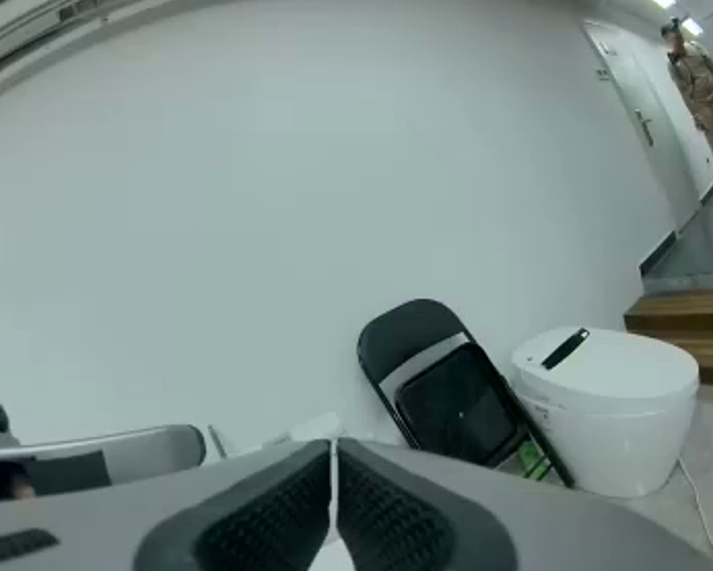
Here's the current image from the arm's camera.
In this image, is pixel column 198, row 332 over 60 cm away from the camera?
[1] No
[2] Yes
2
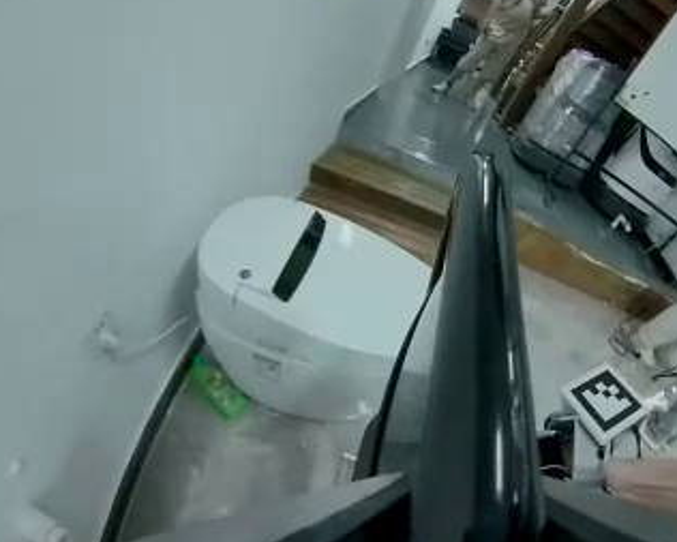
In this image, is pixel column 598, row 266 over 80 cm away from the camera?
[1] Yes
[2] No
1
